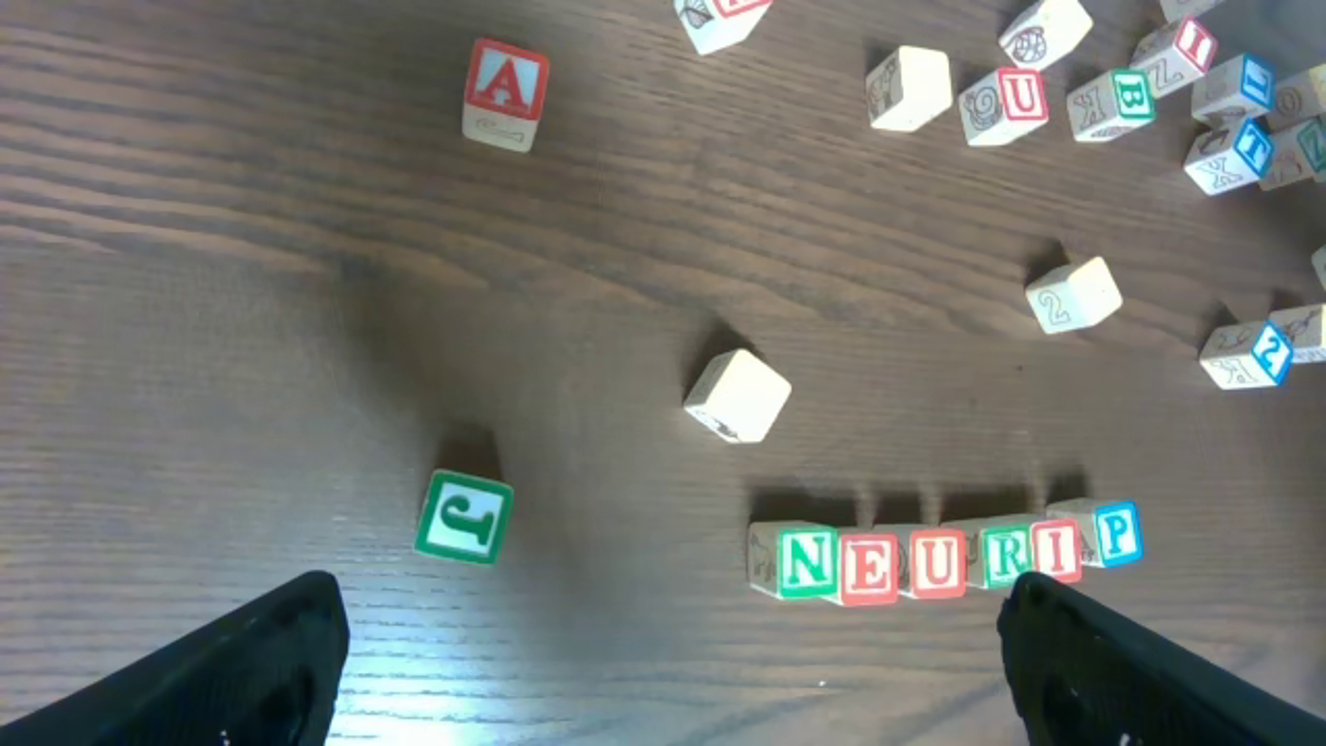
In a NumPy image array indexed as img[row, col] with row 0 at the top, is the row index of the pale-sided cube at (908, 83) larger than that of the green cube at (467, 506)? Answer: no
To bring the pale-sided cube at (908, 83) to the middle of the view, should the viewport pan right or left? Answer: right
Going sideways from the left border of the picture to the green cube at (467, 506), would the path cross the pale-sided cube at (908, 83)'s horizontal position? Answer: no
